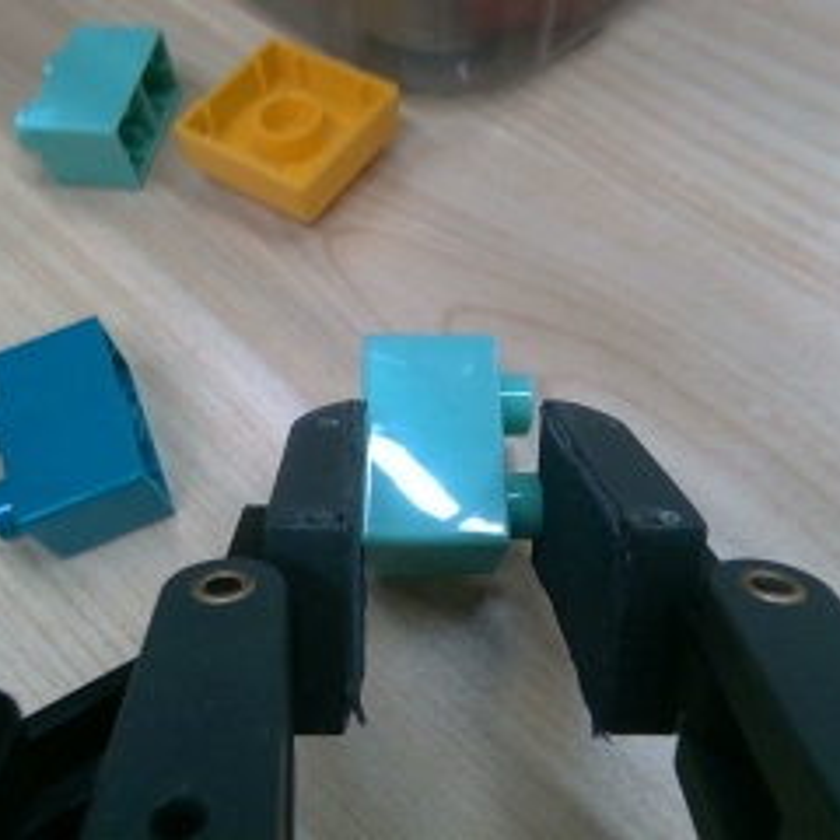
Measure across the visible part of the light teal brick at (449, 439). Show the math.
True size ≈ 3.1 cm
Edges: (449, 334), (449, 572)
Apparent size = 572 - 334 = 238 px
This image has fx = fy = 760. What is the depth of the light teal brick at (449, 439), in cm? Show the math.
Depth = focal length × true size / apparent size = 760 × 3.1 / 238 = 9.9 cm
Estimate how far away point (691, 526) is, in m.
0.069
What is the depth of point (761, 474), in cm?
12.0
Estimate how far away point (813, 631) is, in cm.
6.1
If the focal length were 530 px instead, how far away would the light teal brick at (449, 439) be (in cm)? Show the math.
Depth = focal length × true size / apparent size = 530 × 3.1 / 238 = 6.9 cm
